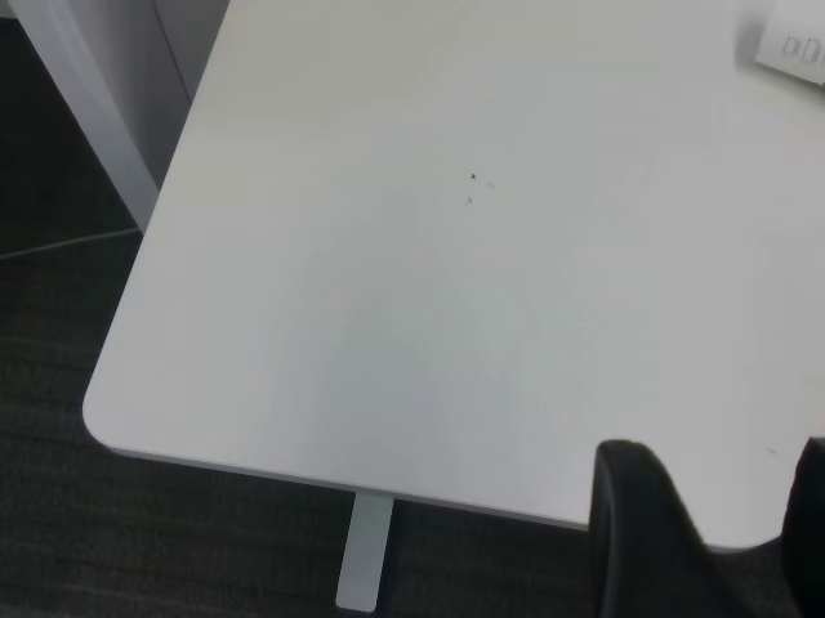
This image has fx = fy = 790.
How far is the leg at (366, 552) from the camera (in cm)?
145.5
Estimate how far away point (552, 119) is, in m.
0.608
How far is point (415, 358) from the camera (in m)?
0.523
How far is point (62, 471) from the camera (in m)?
1.498
